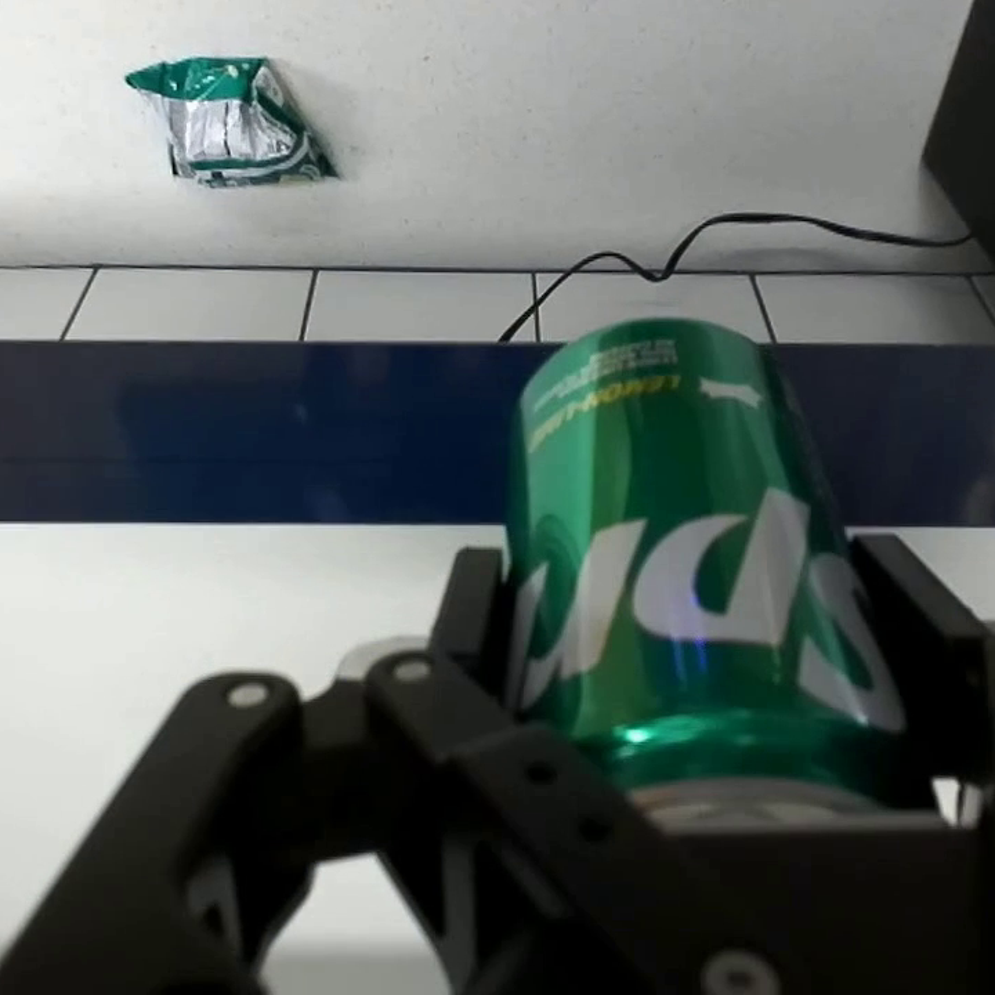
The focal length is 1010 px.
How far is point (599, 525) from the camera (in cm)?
14.6
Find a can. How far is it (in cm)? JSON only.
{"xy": [659, 442], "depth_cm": 15.3}
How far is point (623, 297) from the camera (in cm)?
91.6
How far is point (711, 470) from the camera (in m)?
0.15
